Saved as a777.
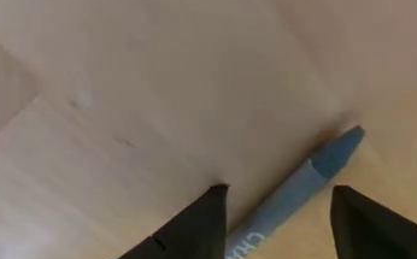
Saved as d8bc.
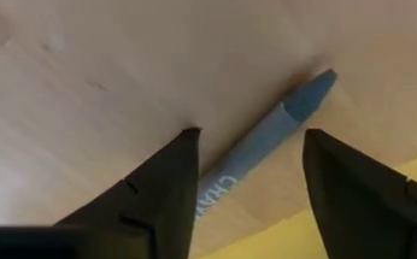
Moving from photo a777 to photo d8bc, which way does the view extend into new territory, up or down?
Down

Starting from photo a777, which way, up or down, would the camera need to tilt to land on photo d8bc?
Down

